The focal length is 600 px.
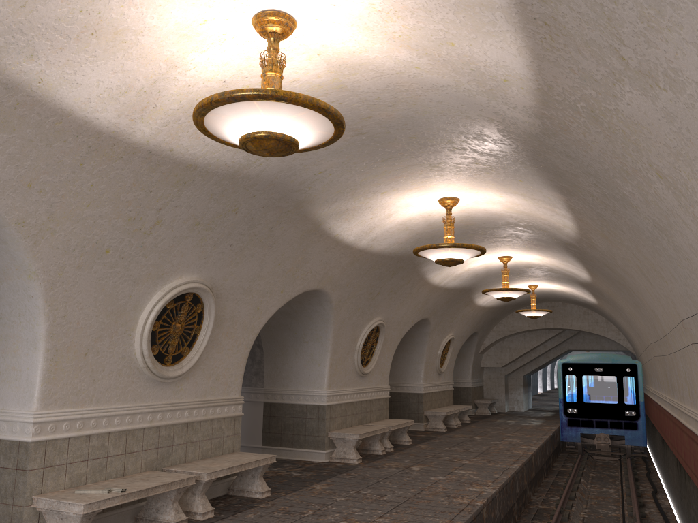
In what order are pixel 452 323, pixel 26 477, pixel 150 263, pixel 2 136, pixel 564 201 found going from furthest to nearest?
pixel 452 323
pixel 564 201
pixel 150 263
pixel 26 477
pixel 2 136

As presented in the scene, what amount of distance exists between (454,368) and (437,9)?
19.4 m

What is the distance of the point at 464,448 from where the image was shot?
12.7m

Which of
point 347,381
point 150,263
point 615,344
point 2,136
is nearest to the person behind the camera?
point 2,136

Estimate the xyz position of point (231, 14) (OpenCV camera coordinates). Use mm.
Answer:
(-790, -1660, 4060)

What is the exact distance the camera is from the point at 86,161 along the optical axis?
193 inches

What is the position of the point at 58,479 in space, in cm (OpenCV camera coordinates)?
(-267, 200, 556)

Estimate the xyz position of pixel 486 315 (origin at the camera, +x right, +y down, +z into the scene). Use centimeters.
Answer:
(447, 176, 1969)

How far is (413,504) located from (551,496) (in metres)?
6.84

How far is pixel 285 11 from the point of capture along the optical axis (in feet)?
13.2

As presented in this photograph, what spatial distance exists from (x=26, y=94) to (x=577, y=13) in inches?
139

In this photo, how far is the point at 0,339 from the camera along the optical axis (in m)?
5.62

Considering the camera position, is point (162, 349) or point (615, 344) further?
point (615, 344)

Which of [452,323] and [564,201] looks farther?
[452,323]

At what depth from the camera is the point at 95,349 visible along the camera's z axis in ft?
19.5

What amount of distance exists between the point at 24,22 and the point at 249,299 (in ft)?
15.8

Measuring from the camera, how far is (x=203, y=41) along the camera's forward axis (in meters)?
4.30

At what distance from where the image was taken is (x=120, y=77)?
4399 millimetres

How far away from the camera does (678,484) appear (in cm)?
1090

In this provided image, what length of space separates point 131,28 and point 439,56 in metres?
2.10

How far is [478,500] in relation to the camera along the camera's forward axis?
25.5 ft

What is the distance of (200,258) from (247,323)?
1.70 meters

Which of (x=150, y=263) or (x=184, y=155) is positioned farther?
(x=150, y=263)
